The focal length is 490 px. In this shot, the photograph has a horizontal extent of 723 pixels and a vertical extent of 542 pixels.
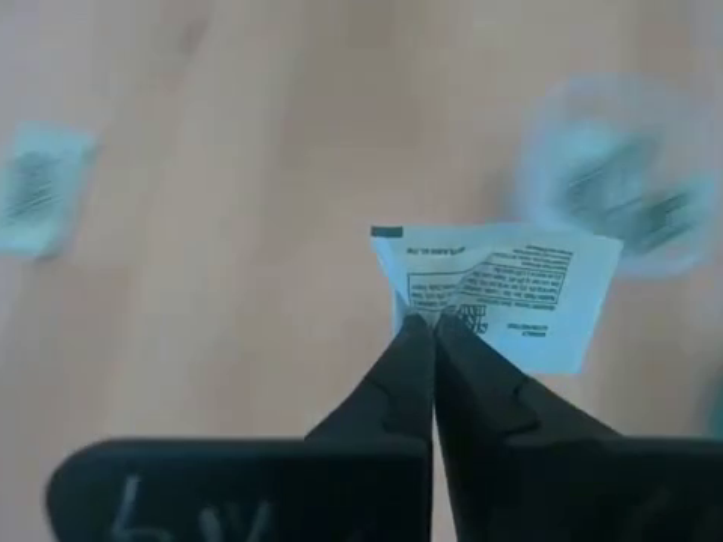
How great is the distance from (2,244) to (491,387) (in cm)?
22.4

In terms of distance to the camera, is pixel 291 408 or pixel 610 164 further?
pixel 610 164

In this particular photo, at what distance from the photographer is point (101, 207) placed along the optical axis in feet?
0.726

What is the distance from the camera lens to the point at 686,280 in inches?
10.24

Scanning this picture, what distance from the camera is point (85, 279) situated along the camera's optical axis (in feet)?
0.706

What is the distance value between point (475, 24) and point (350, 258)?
0.151 m

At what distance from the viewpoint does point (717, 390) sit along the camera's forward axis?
0.251m

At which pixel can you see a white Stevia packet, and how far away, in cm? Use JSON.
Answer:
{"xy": [499, 294], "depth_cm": 11.1}

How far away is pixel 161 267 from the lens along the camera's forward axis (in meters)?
0.221

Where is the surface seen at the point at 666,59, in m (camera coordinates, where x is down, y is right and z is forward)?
(-0.126, 0.182, 0.285)

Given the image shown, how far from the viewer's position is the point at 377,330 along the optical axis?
0.230 meters

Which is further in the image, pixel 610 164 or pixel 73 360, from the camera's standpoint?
pixel 610 164

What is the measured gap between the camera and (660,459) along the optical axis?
3.4 centimetres

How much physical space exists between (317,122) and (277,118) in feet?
0.063

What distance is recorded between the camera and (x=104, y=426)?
206mm

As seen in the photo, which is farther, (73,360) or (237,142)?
(237,142)

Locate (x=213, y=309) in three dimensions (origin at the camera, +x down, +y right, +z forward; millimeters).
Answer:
(17, -66, 221)

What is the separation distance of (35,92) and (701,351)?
1.160 feet
